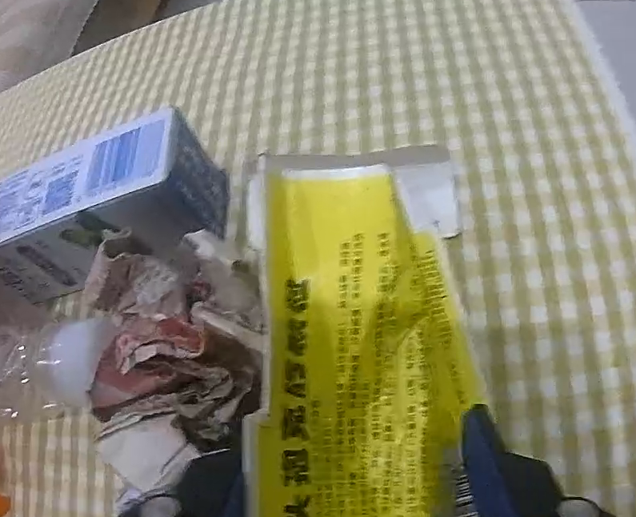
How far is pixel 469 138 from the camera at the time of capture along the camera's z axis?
18.0 cm

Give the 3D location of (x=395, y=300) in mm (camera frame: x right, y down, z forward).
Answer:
(17, 9, 105)

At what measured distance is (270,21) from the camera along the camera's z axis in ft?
0.829

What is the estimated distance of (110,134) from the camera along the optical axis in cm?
17.1

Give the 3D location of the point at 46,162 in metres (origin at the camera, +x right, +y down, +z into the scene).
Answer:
(-0.112, -0.041, 0.178)

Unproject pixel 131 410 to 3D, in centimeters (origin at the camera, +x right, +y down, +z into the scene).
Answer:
(-4.6, 3.5, 10.9)

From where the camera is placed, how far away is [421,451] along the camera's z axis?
93mm

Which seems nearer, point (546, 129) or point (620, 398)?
point (620, 398)

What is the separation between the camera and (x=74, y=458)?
16.8 cm

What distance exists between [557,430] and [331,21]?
21.8cm

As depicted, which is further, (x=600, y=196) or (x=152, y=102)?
(x=152, y=102)

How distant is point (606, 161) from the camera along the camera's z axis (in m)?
0.159

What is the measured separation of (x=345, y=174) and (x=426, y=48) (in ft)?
0.428

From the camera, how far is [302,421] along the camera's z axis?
0.096 m

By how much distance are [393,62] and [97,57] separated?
21.5 cm

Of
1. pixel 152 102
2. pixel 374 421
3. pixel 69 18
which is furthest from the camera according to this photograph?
pixel 69 18

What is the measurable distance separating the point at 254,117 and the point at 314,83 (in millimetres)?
31

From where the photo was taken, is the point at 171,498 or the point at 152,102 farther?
the point at 152,102

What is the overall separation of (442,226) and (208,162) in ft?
0.303

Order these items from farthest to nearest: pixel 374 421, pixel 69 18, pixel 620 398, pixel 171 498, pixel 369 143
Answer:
pixel 69 18, pixel 369 143, pixel 620 398, pixel 374 421, pixel 171 498

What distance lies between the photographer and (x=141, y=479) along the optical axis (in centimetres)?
10.1

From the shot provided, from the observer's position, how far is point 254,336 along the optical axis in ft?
0.388

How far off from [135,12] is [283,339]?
0.957 metres
